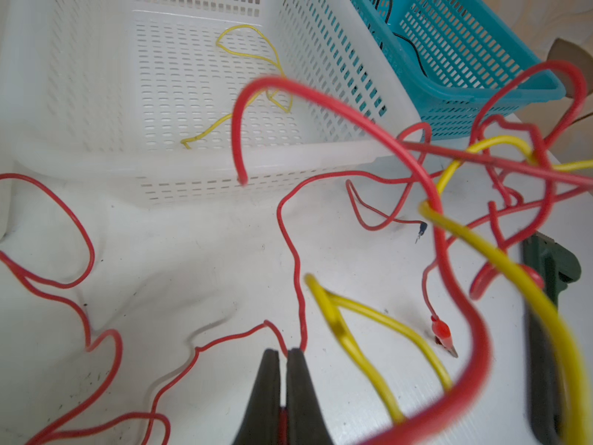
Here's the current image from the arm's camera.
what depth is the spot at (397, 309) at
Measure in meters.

0.247 meters.

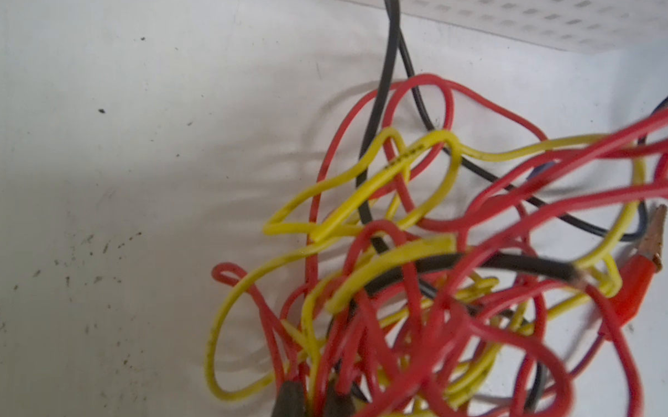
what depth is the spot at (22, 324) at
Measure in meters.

0.119 meters.

